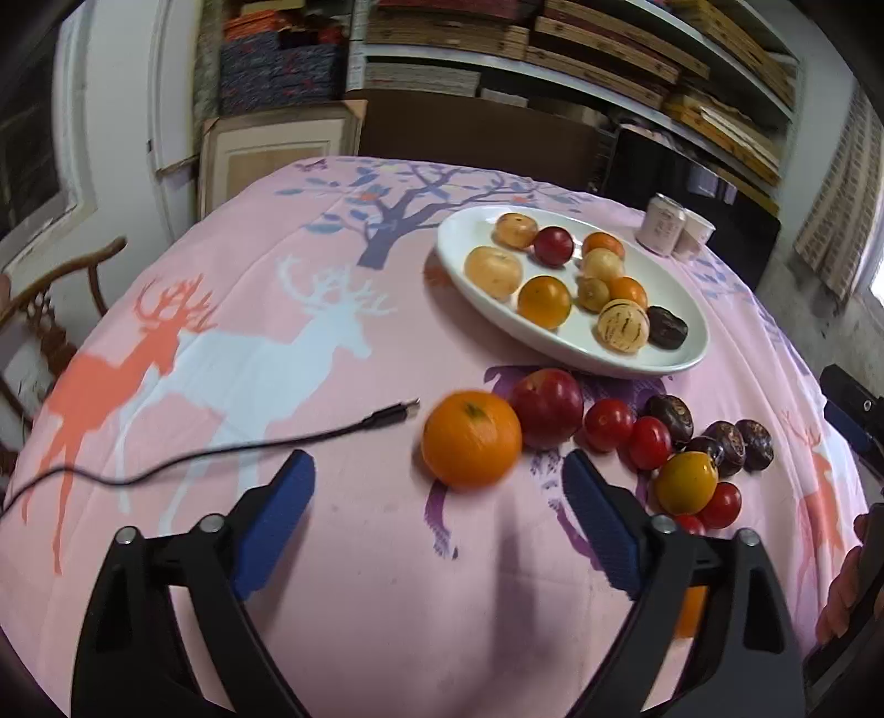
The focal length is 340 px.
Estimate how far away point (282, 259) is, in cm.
25.8
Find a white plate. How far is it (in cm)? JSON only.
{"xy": [464, 230], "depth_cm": 30.0}
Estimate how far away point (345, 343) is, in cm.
20.8
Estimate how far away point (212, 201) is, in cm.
99.7
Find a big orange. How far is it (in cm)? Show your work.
Location: (471, 442)
Opposite edges: (421, 440), (521, 440)
Apparent size = 521 - 421 = 100 px
Real size: about 4.3 cm
Depth = focal length * real size / apparent size = 340 * 4.3 / 100 = 14.6 cm
